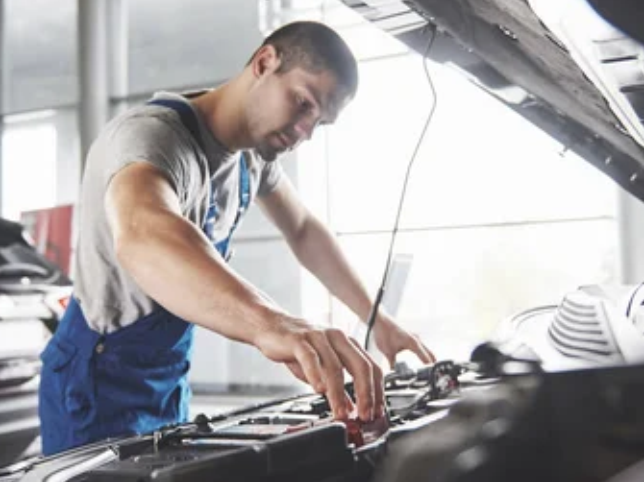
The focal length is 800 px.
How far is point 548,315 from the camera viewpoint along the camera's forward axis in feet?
5.87

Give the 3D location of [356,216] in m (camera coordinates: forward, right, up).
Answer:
(5.91, 0.26, 0.18)

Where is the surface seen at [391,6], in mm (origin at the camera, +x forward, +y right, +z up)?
(1352, 118, 398)

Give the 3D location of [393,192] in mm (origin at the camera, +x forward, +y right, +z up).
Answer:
(5832, 520, 351)

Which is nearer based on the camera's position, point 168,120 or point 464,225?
point 168,120

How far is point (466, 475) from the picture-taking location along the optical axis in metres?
0.49

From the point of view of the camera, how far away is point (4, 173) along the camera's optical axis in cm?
773

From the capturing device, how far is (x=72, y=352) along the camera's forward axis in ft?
6.16

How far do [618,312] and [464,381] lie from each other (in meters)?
0.30

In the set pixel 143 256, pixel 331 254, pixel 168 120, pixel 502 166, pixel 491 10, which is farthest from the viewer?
pixel 502 166

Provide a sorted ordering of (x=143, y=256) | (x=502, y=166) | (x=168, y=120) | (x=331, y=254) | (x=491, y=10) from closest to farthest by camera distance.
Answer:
(x=491, y=10) < (x=143, y=256) < (x=168, y=120) < (x=331, y=254) < (x=502, y=166)

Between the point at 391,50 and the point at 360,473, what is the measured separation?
5.07 meters

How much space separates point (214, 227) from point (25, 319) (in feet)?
4.33

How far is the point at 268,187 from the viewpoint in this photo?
92.9 inches

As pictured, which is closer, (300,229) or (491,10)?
(491,10)

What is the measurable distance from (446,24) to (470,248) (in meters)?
4.41

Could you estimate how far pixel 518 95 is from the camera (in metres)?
1.58

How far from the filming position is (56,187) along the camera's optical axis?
7.28 m

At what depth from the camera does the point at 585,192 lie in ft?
16.6

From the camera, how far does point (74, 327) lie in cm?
191

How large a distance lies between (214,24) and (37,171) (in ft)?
7.44

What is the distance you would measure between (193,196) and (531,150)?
3867 millimetres

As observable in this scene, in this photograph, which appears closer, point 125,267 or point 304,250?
point 125,267
